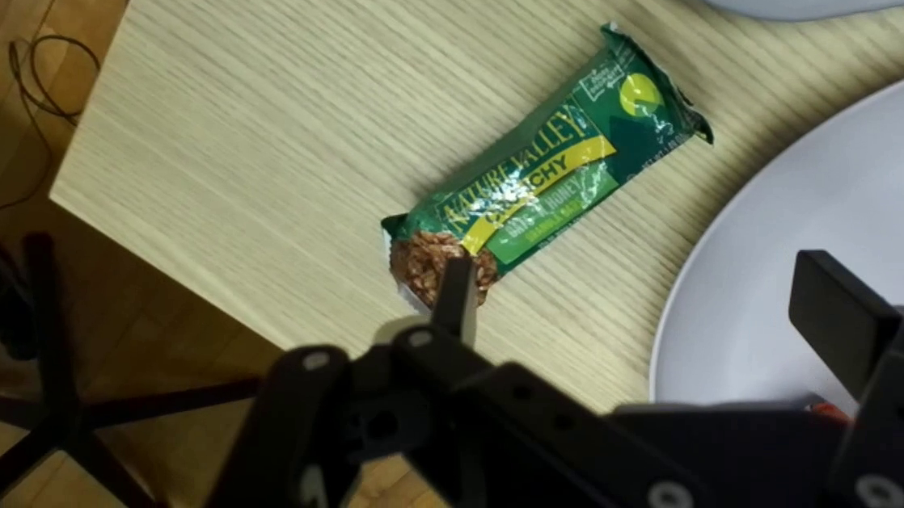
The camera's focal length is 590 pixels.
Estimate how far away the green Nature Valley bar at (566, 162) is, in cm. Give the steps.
Actual size ≈ 13.1 cm
Endpoints: (405, 302), (667, 75)
Size in pixels = √((667 - 405)² + (302 - 75)²) = 347 px
Distance = focal length × actual size / size in pixels = 590 × 13.1 / 347 = 22.3 cm
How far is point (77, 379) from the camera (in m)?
1.391
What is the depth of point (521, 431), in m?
0.085
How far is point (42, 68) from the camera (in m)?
1.128
